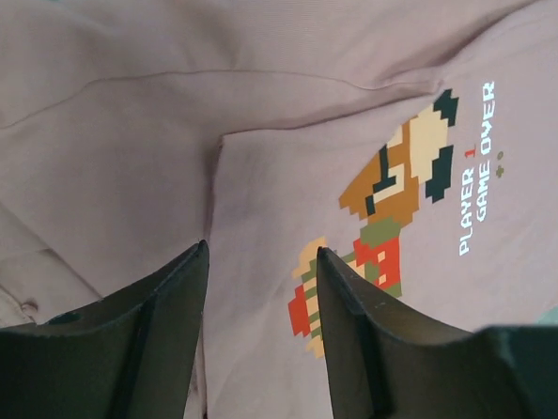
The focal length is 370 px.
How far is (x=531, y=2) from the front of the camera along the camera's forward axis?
26.6 centimetres

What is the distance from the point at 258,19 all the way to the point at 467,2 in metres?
0.152

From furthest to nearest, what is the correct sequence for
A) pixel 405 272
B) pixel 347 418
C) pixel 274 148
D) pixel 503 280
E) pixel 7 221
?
pixel 503 280
pixel 405 272
pixel 274 148
pixel 7 221
pixel 347 418

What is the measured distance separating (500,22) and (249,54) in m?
0.196

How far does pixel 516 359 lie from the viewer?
0.032 meters

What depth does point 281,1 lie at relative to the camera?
6.86 inches

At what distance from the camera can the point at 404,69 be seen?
22.4cm

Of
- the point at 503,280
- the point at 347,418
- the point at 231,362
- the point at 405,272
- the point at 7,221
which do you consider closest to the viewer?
the point at 347,418

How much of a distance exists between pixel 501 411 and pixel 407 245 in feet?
0.830

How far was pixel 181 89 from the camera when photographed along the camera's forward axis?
0.536 ft

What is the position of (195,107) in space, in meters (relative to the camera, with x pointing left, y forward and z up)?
(0.038, 0.167, 0.046)

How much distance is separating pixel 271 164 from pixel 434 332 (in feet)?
0.442

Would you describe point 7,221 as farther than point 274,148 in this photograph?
No

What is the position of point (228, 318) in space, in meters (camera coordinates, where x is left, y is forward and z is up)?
(0.029, 0.210, -0.062)

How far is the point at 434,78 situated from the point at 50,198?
228 millimetres

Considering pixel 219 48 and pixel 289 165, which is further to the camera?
pixel 289 165

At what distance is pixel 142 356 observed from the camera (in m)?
0.079

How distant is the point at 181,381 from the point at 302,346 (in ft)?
0.500

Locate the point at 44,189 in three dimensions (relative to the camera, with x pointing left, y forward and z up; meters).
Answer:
(0.090, 0.140, 0.008)

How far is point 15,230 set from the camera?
0.458 feet

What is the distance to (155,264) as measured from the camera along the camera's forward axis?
17.6cm

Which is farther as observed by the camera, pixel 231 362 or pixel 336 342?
pixel 231 362

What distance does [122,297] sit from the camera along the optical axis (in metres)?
0.090
